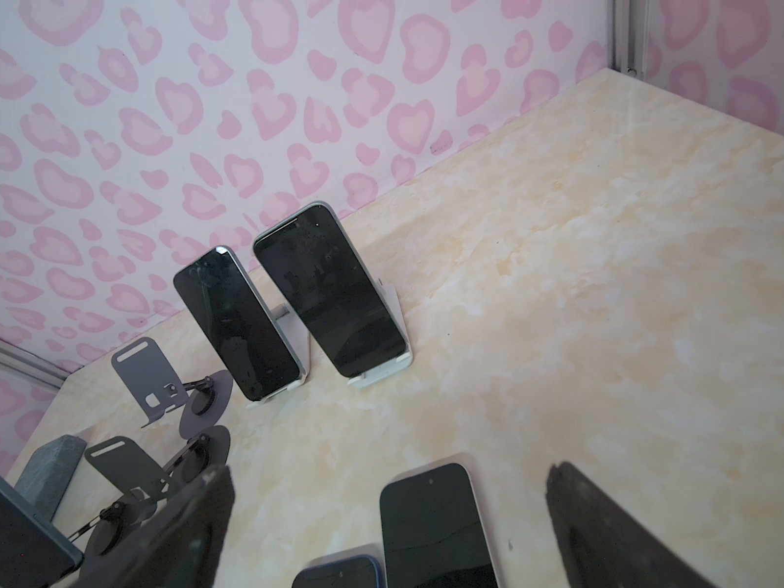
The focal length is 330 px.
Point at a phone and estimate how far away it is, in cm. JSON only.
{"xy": [306, 254], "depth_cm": 26.1}
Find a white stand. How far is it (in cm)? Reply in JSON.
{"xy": [397, 364], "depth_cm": 30.6}
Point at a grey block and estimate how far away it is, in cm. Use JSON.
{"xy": [41, 484], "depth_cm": 43.5}
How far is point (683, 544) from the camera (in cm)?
16.9
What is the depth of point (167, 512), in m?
0.074
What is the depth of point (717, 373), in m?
0.204
